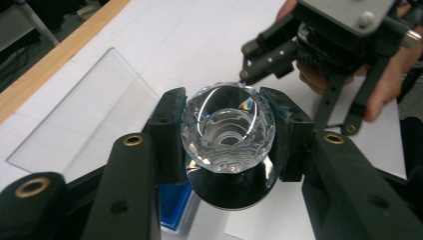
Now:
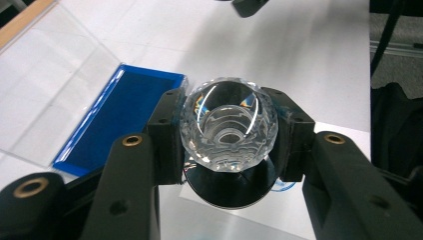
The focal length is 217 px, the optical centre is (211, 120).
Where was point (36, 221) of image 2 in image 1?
on the gripper
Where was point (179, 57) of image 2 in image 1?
hidden
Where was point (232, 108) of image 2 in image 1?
moved
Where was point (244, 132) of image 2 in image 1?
moved
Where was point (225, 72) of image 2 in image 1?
hidden
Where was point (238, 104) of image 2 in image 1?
moved
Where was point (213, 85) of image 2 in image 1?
moved
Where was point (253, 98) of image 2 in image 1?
moved
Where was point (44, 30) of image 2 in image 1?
[100, 74]
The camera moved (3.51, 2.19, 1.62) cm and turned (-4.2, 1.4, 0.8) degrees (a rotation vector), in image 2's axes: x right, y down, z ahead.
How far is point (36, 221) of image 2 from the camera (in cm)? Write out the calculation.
Match in image 1: it moves with the camera, so can't triangulate
Depth ≈ 4.8 cm
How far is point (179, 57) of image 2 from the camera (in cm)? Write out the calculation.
Match in image 1: hidden, so can't triangulate
Depth ≈ 27.6 cm
